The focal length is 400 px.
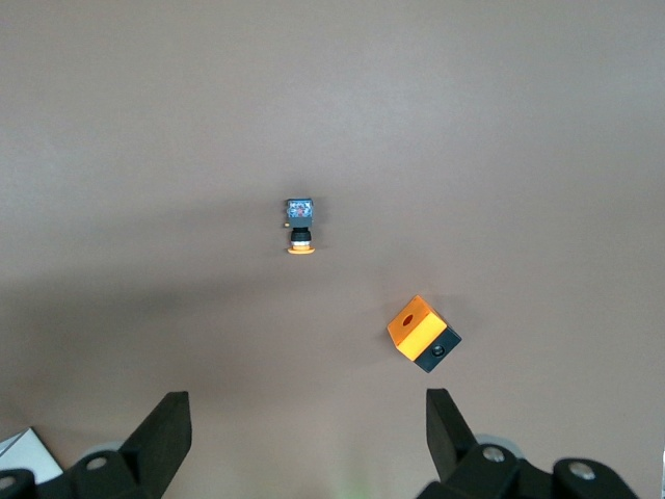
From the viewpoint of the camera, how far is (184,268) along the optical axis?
59.2 centimetres

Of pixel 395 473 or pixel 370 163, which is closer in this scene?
pixel 370 163

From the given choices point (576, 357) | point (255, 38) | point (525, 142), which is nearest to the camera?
point (255, 38)

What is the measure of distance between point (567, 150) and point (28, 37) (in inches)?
29.37

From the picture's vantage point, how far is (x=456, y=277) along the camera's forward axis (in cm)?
62.3

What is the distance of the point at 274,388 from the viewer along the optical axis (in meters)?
0.65

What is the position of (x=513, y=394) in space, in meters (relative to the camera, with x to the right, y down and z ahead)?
(0.305, 0.245, 0.681)

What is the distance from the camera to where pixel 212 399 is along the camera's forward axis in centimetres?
64.5

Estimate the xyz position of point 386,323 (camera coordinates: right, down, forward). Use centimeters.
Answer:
(8.0, 11.5, 63.4)

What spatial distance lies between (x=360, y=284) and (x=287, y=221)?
0.476 ft

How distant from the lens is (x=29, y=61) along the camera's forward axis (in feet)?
1.69

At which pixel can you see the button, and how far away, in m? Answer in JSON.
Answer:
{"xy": [299, 227], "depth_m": 0.570}

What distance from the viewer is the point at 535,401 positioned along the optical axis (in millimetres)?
687

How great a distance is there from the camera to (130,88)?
1.736ft

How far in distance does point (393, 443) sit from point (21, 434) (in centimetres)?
60.1

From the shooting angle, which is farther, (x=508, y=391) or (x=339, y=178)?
(x=508, y=391)

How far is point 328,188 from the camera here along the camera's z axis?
578 millimetres

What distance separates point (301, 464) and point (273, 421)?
98 millimetres
